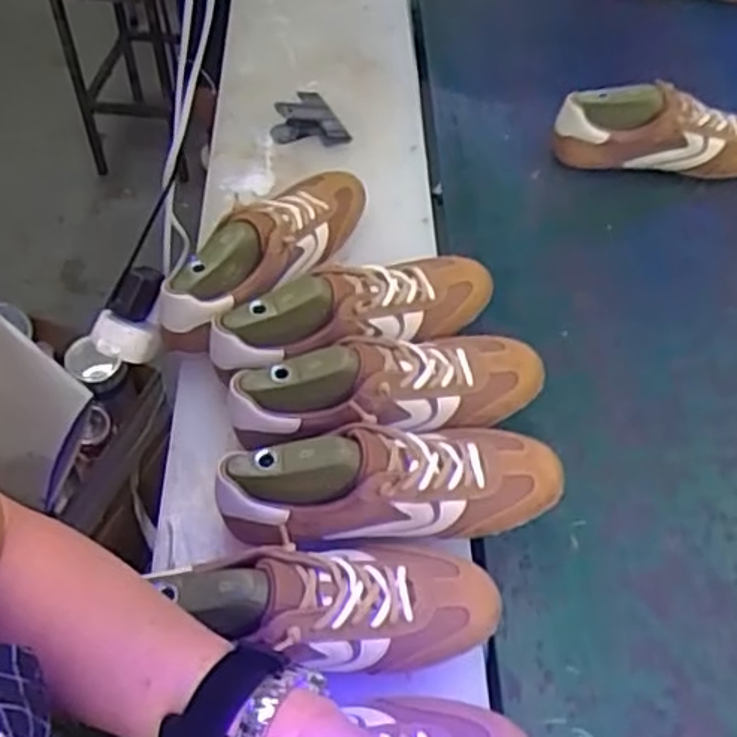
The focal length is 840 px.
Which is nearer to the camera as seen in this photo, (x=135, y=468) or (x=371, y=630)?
(x=371, y=630)

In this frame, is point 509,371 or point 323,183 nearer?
point 509,371

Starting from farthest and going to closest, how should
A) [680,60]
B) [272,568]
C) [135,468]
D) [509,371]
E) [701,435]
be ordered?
[135,468], [680,60], [701,435], [509,371], [272,568]

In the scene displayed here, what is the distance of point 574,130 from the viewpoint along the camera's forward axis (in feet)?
3.17

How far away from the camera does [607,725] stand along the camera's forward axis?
62.6cm

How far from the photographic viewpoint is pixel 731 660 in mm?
661

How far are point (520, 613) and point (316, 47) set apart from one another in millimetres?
791

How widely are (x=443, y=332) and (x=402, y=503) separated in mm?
196

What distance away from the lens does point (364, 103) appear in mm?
1026

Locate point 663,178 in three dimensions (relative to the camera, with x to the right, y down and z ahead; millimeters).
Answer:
(343, -222, 992)

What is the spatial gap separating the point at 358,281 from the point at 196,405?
0.17 meters

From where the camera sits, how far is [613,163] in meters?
0.99

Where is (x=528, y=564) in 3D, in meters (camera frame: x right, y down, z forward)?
(0.128, 0.158, 0.694)

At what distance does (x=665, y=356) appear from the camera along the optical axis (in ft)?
2.74

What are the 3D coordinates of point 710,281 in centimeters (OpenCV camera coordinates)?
(35.5, -9.1, 89.2)

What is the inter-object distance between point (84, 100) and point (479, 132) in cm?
138.4

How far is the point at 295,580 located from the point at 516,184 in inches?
22.90

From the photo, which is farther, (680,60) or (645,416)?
(680,60)

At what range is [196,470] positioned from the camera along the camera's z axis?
691 mm

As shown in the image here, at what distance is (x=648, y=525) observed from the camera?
0.73 m

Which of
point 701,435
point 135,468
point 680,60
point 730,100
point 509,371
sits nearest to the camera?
point 509,371

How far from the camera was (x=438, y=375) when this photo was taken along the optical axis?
2.202ft

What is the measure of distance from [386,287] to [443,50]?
27.45 inches
